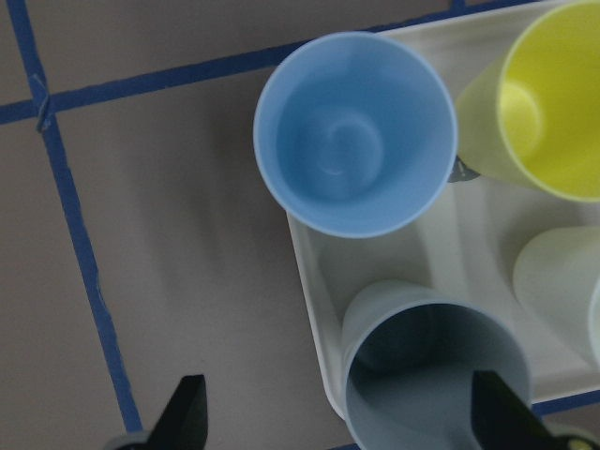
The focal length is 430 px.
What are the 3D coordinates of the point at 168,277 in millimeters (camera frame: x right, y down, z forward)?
(-75, 29, 239)

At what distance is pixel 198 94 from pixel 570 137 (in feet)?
0.616

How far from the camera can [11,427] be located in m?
0.245

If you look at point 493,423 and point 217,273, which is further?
point 217,273

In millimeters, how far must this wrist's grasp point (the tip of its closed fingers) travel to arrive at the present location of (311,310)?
81

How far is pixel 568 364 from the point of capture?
0.817 ft

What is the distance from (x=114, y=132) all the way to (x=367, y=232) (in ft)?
0.501

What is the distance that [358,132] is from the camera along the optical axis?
0.227 metres

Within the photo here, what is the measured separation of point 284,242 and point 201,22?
124 mm

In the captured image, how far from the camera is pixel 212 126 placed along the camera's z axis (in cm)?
23.0

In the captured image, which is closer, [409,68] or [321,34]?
[409,68]

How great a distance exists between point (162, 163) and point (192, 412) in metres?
0.143

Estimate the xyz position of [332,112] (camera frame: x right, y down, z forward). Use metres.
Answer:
(0.014, -0.057, 0.222)

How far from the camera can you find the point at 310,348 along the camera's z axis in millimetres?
245

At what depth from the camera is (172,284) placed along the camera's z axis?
23.9 cm

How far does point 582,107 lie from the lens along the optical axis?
0.204m

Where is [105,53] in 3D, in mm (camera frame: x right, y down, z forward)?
(-104, -89, 227)

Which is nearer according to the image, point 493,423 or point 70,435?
point 493,423

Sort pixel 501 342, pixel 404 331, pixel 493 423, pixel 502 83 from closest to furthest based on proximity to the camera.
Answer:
pixel 493 423 < pixel 502 83 < pixel 501 342 < pixel 404 331

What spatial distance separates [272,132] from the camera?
0.570 feet

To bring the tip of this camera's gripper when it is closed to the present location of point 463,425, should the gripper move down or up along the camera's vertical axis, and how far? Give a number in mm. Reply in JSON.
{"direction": "down", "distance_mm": 31}

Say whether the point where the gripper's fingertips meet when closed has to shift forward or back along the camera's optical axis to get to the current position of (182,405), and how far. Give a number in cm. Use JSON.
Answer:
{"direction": "back", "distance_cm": 3.6}

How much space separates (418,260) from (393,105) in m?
0.090

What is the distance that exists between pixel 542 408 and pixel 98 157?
0.289 m

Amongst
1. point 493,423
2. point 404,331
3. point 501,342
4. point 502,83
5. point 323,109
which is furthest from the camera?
point 404,331

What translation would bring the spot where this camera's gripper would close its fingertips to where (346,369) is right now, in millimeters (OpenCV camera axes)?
(4, -3, 5)

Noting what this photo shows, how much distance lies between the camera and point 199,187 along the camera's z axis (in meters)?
0.234
